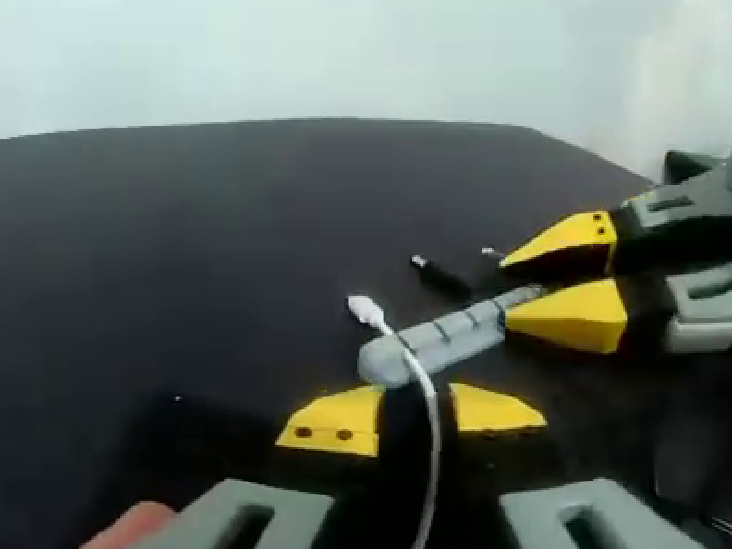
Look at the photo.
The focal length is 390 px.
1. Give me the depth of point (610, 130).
approx. 740 millimetres
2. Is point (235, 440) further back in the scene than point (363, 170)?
no
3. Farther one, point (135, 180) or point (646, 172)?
point (646, 172)
